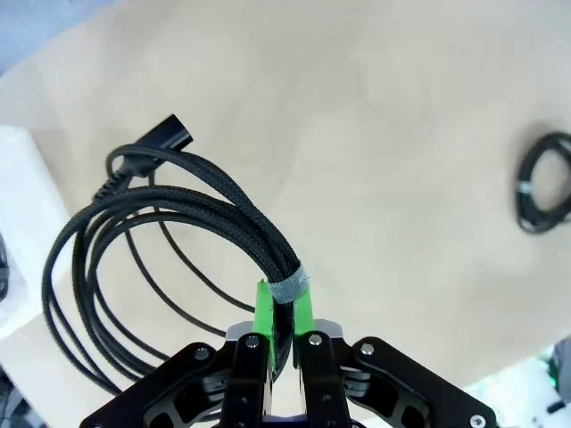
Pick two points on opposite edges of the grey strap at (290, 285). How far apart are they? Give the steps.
Actual size ≈ 1.7 cm
Opposite edges: (272, 296), (308, 276)
Apparent size = √((308 - 272)² + (296 - 276)²) = 41 px
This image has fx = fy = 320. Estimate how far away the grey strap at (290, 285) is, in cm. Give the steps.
Distance = focal length · actual size / apparent size = 320 · 1.7 / 41 = 13.3 cm
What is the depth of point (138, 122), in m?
0.280
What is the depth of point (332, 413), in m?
0.073
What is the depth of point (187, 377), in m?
0.090
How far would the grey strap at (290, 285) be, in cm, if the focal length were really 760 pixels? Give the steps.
Distance = focal length · actual size / apparent size = 760 · 1.7 / 41 = 31.5 cm
